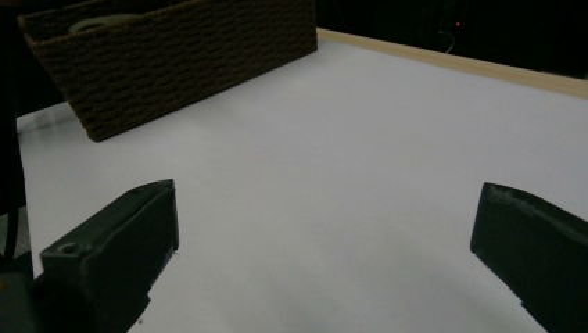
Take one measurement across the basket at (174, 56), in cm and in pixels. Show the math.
Actual span ≈ 37.0 cm
Opposite edges: (53, 80), (316, 21)
Apparent span = √((316 - 53)² + (80 - 21)²) = 270 px
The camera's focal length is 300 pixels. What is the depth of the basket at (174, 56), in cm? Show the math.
Distance from the camera = focal length × actual span / apparent span = 300 × 37.0 / 270 = 41.1 cm
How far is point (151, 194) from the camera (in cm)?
7.7
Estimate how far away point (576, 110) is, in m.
0.30
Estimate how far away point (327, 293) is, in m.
0.19
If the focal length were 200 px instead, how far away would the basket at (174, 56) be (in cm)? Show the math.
Distance from the camera = focal length × actual span / apparent span = 200 × 37.0 / 270 = 27.4 cm
